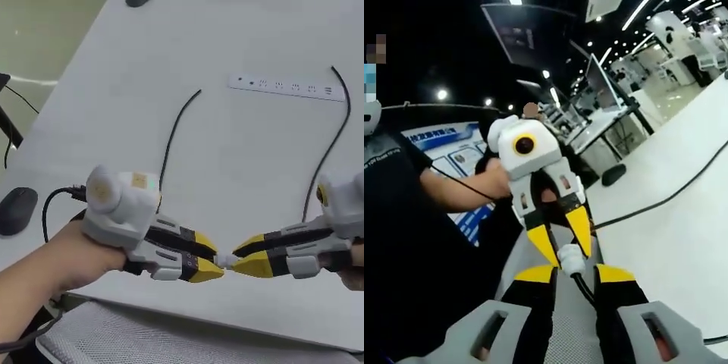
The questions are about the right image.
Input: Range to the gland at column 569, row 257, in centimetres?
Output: 11
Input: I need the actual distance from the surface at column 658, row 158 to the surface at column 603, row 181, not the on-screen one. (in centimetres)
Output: 20
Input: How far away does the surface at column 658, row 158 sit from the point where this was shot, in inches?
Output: 15
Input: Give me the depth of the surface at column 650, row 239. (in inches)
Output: 9
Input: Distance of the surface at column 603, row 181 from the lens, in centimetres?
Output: 51
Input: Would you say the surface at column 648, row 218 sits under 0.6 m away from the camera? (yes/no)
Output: yes
